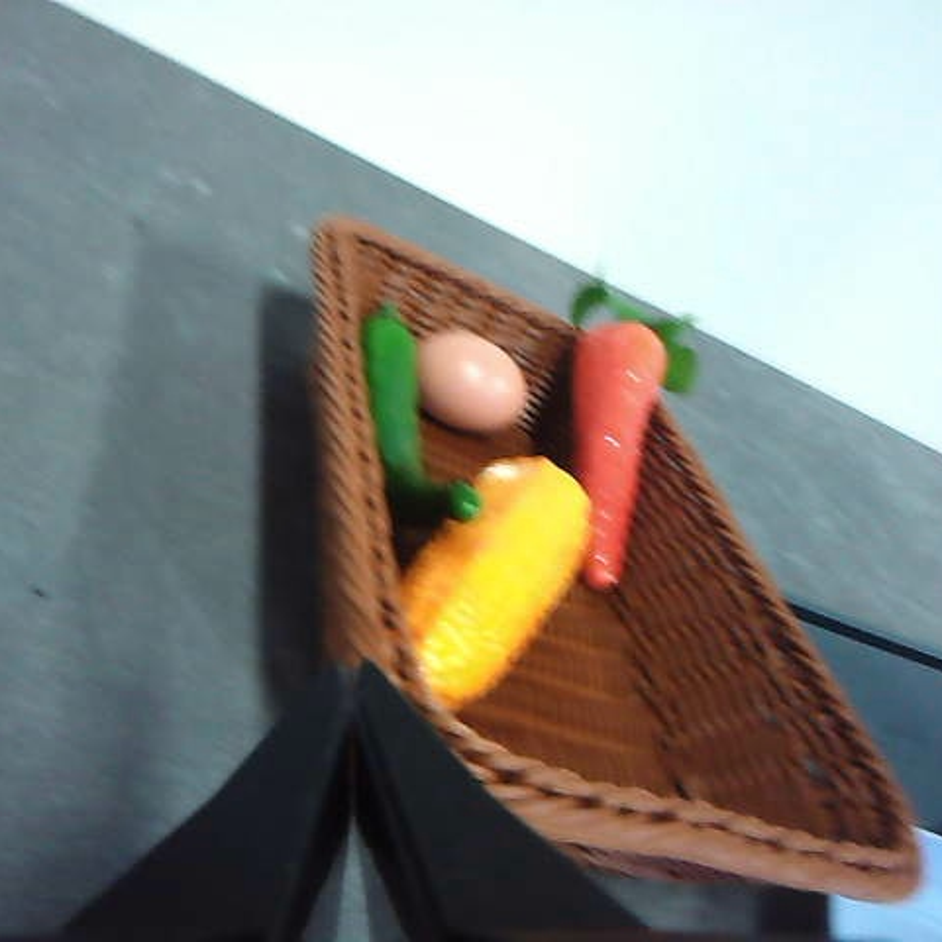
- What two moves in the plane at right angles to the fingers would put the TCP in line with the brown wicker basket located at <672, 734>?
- 4.6 in to the right and 5.3 in down.
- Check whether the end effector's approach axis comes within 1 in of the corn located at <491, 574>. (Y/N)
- N.
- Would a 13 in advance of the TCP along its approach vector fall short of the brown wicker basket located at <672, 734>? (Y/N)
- N.
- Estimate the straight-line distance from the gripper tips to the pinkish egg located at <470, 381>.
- Looks like 11.4 in.
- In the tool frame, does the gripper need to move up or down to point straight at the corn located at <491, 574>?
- In the gripper frame, the vertical direction toward the corn located at <491, 574> is down.
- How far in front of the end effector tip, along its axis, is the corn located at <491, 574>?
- Looks like 5.4 in.
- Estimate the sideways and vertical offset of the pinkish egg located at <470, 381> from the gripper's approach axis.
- It's 2.0 in to the right and 1.2 in down in the gripper's frame.
